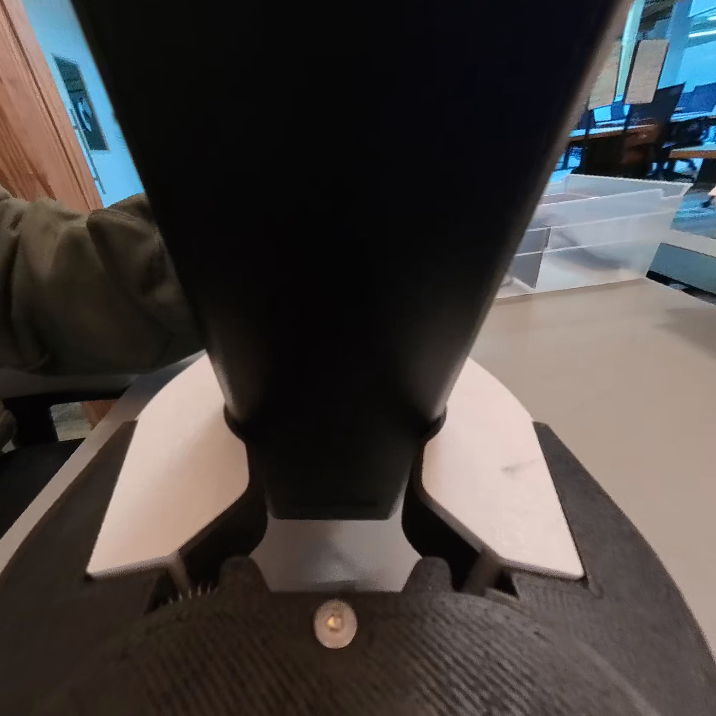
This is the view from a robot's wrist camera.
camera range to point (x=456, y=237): 5.2 cm
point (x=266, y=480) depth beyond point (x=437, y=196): 5.3 cm
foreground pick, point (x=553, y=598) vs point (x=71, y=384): point (x=553, y=598)
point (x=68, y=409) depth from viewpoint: 150.1 cm
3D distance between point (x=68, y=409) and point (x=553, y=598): 192.8 cm
